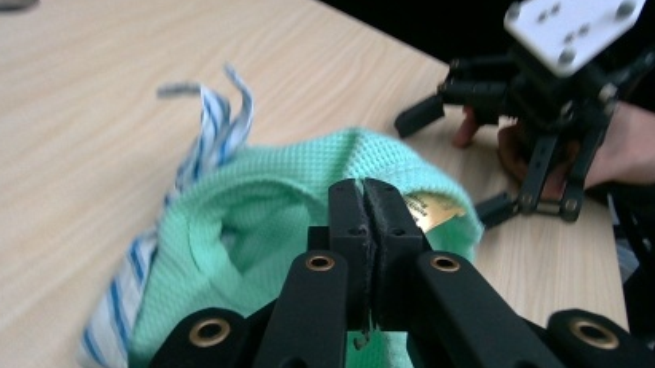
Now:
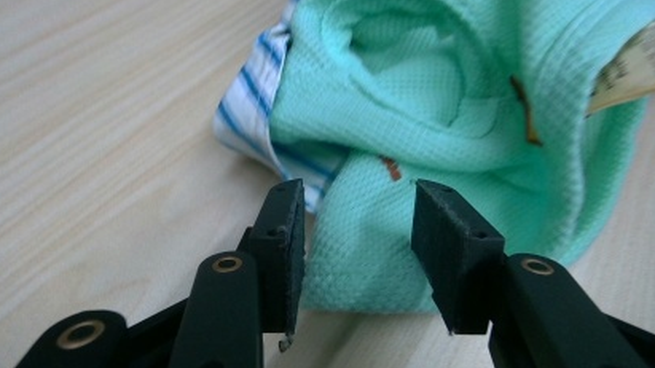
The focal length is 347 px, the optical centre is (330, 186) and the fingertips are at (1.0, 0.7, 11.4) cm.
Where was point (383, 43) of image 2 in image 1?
[253, 226]
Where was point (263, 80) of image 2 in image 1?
[126, 300]
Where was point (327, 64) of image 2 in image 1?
[188, 271]
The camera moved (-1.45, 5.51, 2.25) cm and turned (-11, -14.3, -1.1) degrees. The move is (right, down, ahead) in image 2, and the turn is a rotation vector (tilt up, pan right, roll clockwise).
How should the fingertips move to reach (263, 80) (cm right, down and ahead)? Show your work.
Match in image 1: (126, 300)
Lens distortion: small
Corrected for the turn = (126, 300) rotated by (11, 14.3, 1.1) degrees = (234, 219)
Shift in y = 219 − 80 = 139 px
Pixels from centre = 219 − 186 = 33 px
Depth = (focal length × move down − pixels from centre × move ahead) ÷ shift = (347 × 5.51 − 33 × 2.25) ÷ 139 = (1911.97 − 74.25) ÷ 139 = 1837.72 ÷ 139 = 13.2 cm
Right of the camera = (x − centre x) × depth ÷ focal length = (263 − 330) × 13.2 ÷ 347 = -2.5 cm
Down from the camera = (y − centre y) × depth ÷ focal length = (80 − 186) × 13.2 ÷ 347 = -4.0 cm
Offset = (right, down, depth) − fingertips = (-2.5, -4.0, 13.2) − (1.0, 0.7, 11.4) = (-3.5, -4.7, 1.8) cm
Is that point where the fingertips would close? no
